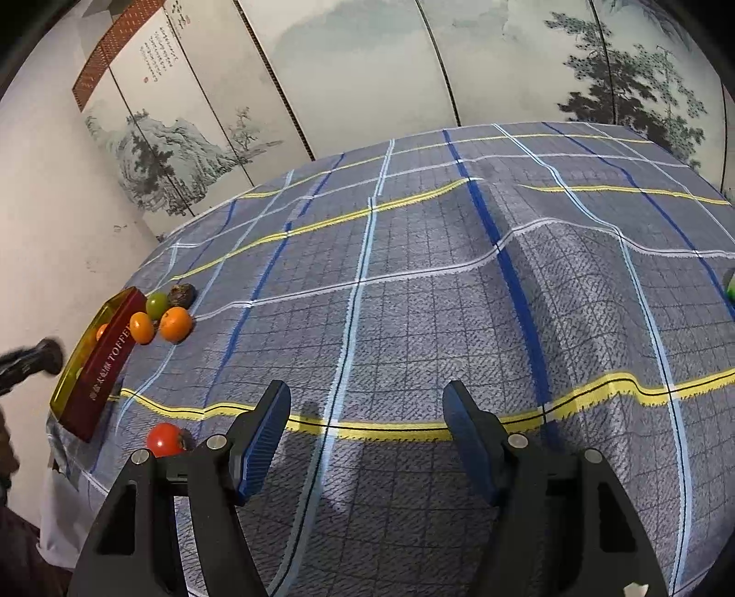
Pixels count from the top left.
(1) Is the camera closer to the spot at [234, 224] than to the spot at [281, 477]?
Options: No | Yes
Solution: No
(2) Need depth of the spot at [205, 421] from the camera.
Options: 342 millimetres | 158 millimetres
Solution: 158 millimetres
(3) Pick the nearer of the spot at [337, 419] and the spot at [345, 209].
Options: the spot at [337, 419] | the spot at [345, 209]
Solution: the spot at [337, 419]
